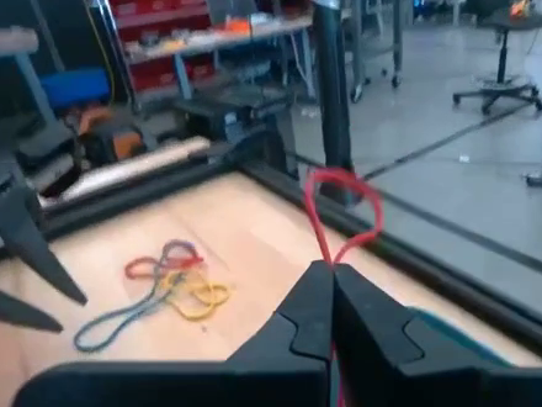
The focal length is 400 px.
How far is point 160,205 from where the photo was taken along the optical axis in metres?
0.548

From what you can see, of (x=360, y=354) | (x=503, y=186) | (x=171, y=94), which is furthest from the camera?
(x=171, y=94)

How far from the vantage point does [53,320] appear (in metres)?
0.236

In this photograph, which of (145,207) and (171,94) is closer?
(145,207)

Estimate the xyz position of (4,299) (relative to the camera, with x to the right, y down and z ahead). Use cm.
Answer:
(-14.9, 5.4, 23.0)

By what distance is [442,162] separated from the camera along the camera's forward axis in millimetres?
2466

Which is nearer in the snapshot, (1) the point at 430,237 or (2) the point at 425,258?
(2) the point at 425,258

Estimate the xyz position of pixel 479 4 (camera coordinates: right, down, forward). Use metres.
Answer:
(1.999, -1.905, 3.705)

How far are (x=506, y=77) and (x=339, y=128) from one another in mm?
2511

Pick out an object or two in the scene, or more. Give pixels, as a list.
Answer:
- thin red rubber band [335, 213]

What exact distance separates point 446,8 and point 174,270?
19.440 feet

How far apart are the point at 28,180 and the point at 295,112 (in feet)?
11.790

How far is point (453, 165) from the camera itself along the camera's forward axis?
239.0 centimetres

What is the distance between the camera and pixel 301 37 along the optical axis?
3960 mm

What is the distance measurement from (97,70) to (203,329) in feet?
12.821

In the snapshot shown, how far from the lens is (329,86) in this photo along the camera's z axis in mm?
1852

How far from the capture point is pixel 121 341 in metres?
0.340

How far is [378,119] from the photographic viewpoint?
3.354 metres
